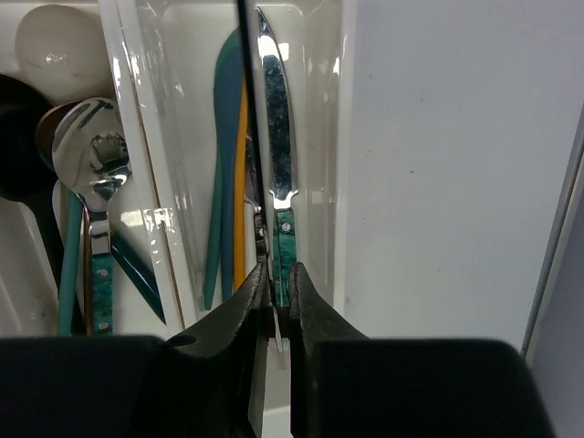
Give the depth of the silver knife at (x=276, y=137) relative to the camera. I need it in cm. A rough figure will do.
Answer:
Around 23 cm.
Please report the distance between the lens and the teal knife at (x=224, y=164). I need it in cm. A rough figure will do.
Answer:
Around 23 cm.
Could you estimate how much farther point (x=230, y=206) is from the camera than point (x=316, y=46), in cm? A rough figure will do.
Answer:
Around 4 cm.
which of point (x=161, y=265) and point (x=361, y=97) does the camera see from farther away
Answer:
Point (x=361, y=97).
What's the camera's distance to point (x=407, y=376), in cm? A rough figure will do.
Answer:
Around 3 cm.
